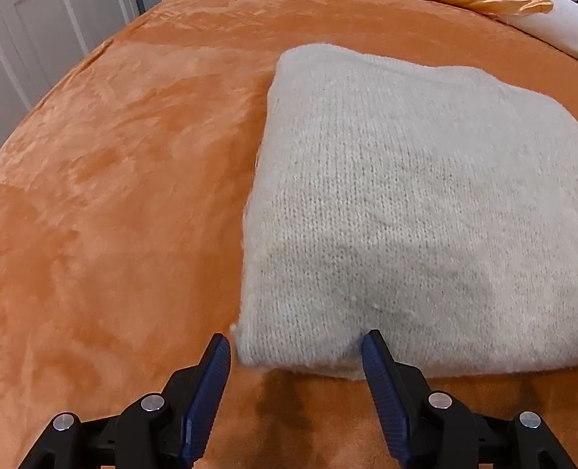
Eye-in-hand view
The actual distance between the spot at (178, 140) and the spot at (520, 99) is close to 27.8 centimeters.
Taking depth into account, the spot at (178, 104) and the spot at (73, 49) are 123.1 centimeters apart.
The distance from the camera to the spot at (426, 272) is 11.2 centimeters.
